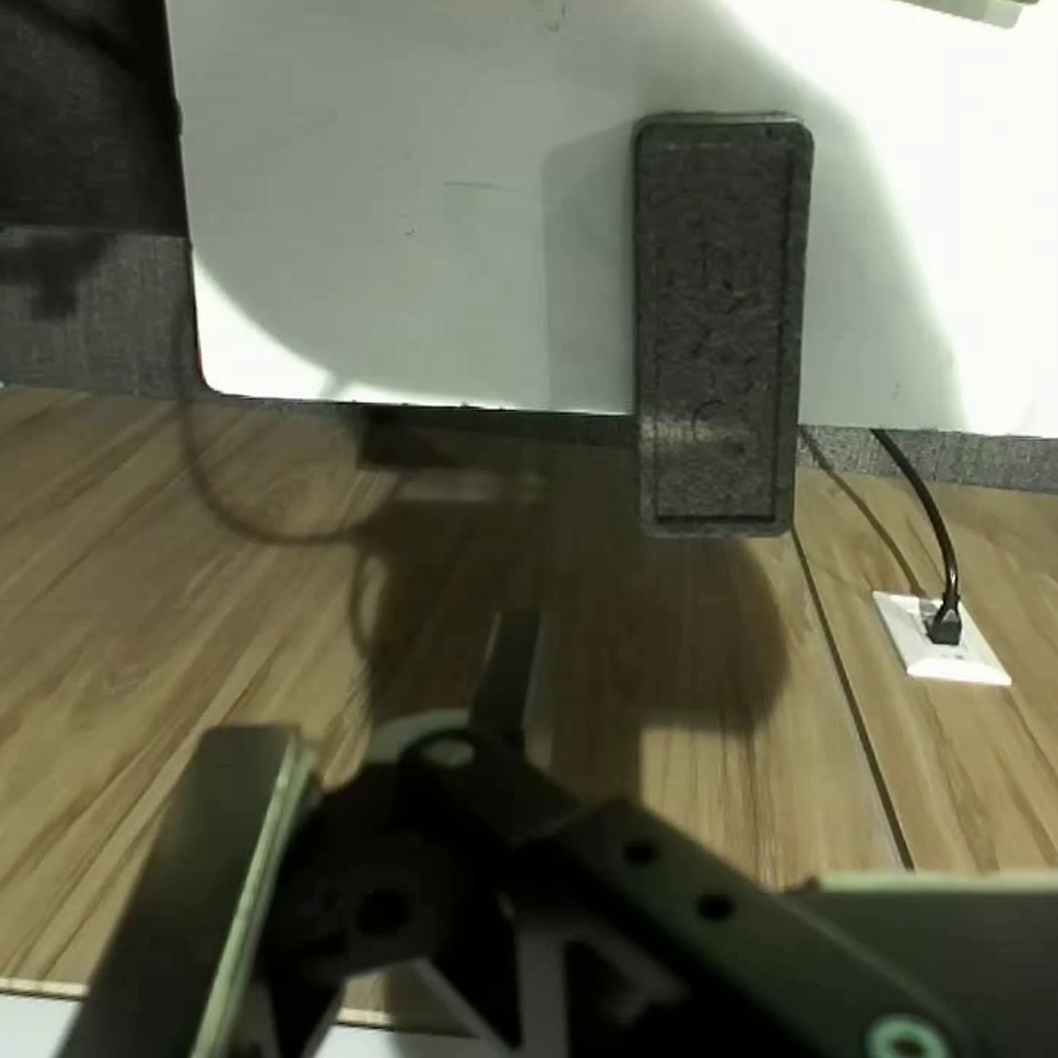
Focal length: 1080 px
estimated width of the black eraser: 5.1 cm
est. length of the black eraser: 12.8 cm
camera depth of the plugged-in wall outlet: 90.8 cm
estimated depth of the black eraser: 32.9 cm
